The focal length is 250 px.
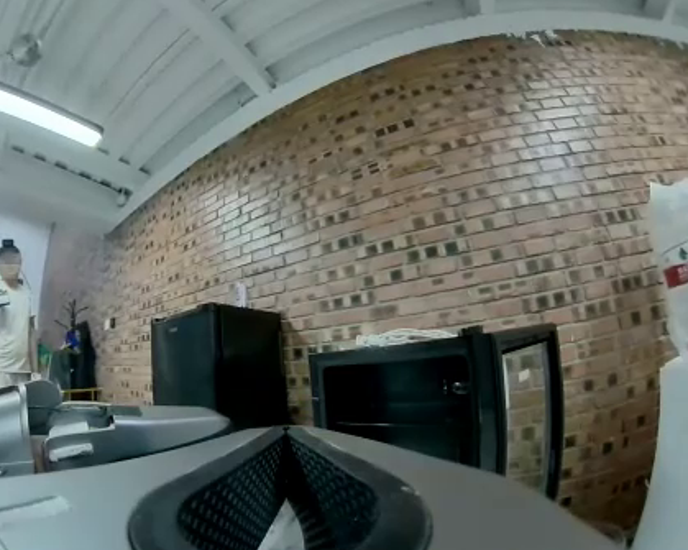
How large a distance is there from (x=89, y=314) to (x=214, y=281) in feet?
7.817

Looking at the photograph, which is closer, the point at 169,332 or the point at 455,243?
the point at 169,332

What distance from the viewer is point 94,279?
6.683ft

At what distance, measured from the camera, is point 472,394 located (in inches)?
16.80

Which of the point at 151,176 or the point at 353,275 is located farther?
the point at 151,176

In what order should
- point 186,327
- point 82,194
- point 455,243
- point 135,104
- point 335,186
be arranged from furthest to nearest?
point 82,194 > point 135,104 > point 335,186 > point 455,243 > point 186,327

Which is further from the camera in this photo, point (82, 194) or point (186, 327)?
point (82, 194)

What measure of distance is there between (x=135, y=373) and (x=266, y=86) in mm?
2355

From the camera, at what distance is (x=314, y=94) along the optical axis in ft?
4.306

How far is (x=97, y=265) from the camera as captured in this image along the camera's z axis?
2.063m

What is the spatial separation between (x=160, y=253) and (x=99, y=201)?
1541mm

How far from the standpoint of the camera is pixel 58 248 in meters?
2.111

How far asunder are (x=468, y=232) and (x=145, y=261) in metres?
2.137

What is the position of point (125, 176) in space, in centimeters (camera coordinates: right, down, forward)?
(-221.0, -114.5, 192.5)

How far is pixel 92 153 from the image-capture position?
60.00 inches

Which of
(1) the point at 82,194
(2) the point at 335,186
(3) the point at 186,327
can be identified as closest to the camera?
(3) the point at 186,327

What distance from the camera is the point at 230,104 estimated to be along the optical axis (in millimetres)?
1670

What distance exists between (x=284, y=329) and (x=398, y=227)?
0.630 meters

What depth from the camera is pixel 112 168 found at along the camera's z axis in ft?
5.836

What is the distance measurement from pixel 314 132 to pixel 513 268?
3.602 ft

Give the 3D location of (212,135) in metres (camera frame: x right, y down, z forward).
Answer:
(-0.929, -1.093, 1.601)

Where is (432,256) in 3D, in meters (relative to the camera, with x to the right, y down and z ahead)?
(0.322, -0.068, 0.918)

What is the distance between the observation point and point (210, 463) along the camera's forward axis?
0.058 m
